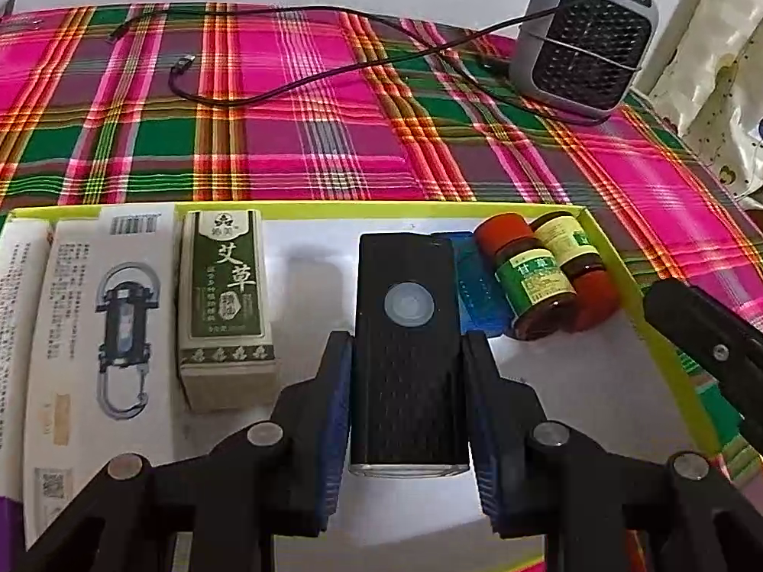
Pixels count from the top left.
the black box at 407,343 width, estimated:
0.027 metres.
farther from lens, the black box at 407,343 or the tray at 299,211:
The tray.
